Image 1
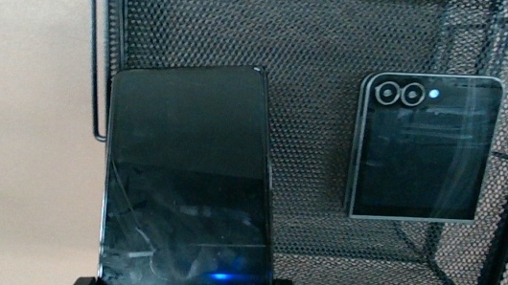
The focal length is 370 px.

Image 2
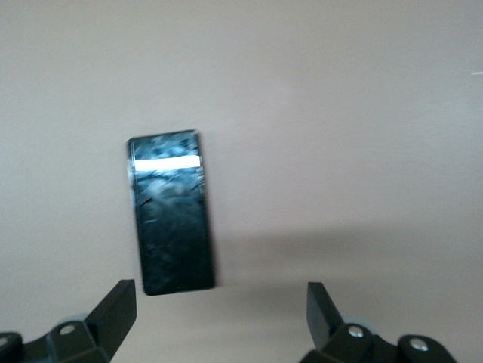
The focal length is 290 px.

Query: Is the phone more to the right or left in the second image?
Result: left
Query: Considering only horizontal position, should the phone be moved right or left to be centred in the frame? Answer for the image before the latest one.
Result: left
